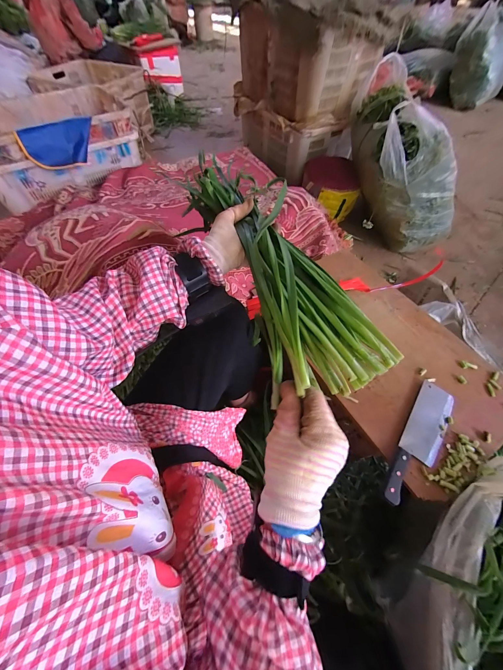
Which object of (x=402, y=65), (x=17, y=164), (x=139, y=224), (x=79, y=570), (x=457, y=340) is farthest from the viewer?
(x=402, y=65)

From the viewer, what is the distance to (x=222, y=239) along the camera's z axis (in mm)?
365

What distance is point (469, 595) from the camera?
1.143 ft

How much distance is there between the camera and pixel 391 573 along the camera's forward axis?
476 millimetres

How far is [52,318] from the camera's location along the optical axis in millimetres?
230

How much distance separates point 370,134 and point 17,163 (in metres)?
1.40

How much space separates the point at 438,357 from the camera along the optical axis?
594 millimetres

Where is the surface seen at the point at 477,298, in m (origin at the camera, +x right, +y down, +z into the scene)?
(0.982, -0.160, 1.090)

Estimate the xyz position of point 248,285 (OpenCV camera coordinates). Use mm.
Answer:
(-10, -143, 729)

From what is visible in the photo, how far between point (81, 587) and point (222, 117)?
2783mm

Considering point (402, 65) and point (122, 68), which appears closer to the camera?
point (402, 65)

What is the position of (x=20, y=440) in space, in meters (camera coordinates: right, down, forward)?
(-0.153, 0.070, 0.167)

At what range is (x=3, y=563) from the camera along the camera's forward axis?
0.11 metres

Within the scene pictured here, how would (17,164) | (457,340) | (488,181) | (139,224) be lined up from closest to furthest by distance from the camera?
(139,224), (457,340), (17,164), (488,181)

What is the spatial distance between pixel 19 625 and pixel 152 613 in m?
0.10

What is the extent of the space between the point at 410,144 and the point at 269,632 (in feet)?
4.29

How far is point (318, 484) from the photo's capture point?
9.00 inches

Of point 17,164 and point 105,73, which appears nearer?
point 17,164

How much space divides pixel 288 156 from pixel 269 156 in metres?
0.17

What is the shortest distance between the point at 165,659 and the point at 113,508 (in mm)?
103

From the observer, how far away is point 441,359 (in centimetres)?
59.1

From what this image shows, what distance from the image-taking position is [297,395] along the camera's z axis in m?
0.26

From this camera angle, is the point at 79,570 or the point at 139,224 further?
the point at 139,224
